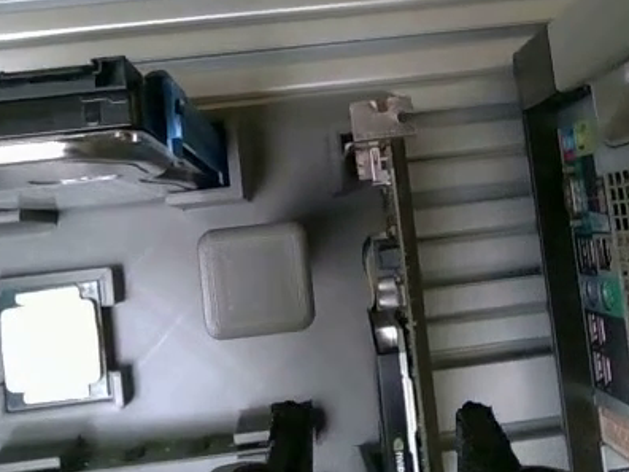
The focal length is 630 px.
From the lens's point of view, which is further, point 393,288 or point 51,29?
point 51,29

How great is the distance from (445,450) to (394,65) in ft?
0.633

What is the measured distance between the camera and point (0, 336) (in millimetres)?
298

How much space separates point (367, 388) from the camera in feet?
1.008

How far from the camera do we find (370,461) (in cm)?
28.9

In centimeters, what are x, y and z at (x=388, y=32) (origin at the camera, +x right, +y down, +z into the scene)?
(3.8, -10.4, 31.1)

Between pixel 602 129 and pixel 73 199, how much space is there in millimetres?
219

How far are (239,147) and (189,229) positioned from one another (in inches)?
2.19

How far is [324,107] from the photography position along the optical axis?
30.7cm

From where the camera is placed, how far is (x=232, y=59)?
1.019 ft

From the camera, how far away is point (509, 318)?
0.312 metres

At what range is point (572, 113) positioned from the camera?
278 mm

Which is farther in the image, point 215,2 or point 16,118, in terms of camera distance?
point 215,2

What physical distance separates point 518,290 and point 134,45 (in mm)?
229

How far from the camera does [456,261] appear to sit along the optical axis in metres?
0.312

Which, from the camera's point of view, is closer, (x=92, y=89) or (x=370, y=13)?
(x=92, y=89)

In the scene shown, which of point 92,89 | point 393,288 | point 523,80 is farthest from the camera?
point 523,80

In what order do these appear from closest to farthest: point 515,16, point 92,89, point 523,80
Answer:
1. point 92,89
2. point 523,80
3. point 515,16

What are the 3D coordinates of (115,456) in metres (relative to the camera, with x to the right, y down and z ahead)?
(-0.090, 0.099, 0.292)

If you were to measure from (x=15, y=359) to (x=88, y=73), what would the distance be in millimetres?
180

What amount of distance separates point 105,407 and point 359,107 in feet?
0.624

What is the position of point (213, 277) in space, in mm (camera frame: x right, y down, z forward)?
(-26, 11, 165)

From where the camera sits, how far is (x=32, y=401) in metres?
0.287
